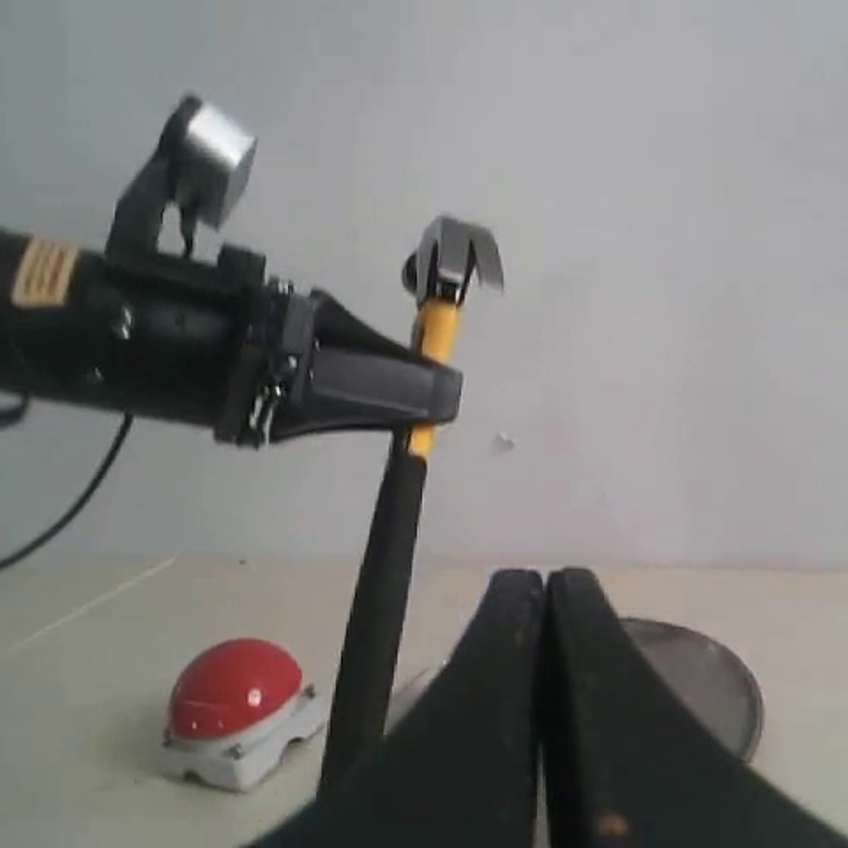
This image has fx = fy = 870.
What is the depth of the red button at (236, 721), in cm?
59.7
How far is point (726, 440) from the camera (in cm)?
71.0
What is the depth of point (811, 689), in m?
0.559
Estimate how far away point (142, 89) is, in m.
0.857
